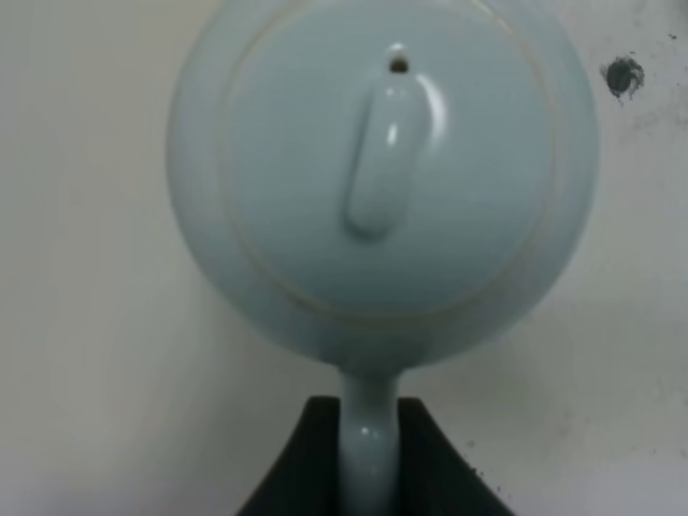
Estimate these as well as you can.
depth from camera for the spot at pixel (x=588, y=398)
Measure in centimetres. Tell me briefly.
Roughly 18.0cm.
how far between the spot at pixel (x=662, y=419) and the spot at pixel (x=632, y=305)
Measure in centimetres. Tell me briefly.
Roughly 3.0cm.
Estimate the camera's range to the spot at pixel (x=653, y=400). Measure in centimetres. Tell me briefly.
The spot at pixel (x=653, y=400) sits about 17.3cm away.
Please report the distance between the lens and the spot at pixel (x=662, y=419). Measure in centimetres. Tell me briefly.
17.1cm, roughly.
